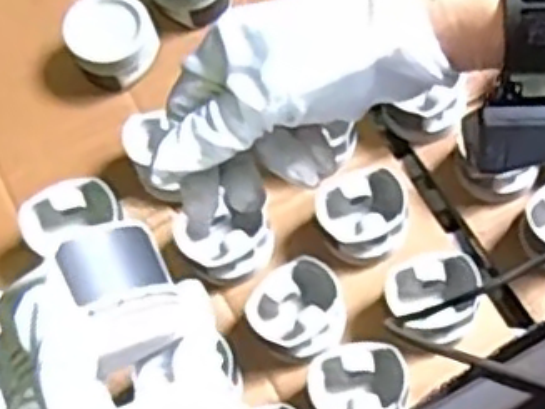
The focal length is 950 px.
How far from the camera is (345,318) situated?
77.9 centimetres

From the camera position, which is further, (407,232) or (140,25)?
(140,25)

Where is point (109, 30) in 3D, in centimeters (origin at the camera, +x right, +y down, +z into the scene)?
(-14.0, -15.2, 90.6)

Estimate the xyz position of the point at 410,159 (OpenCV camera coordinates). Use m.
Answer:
(0.127, -0.041, 0.864)

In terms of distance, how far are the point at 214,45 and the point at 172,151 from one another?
0.049 metres

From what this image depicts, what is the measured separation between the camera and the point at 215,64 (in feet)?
1.420

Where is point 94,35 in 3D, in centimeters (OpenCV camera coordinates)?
(-15.3, -14.7, 90.3)

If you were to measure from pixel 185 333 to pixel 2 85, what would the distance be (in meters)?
0.559

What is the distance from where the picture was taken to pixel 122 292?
411 mm

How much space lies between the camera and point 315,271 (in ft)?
2.571

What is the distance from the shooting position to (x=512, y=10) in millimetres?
393

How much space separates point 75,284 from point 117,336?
0.027 m

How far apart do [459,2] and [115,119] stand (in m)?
0.560

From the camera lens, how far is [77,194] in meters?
0.830

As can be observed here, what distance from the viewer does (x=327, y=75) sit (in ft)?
1.312

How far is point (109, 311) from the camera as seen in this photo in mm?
406

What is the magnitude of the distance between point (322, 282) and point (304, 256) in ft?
0.090

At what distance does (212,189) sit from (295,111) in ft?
0.221

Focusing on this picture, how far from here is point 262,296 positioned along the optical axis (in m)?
0.783
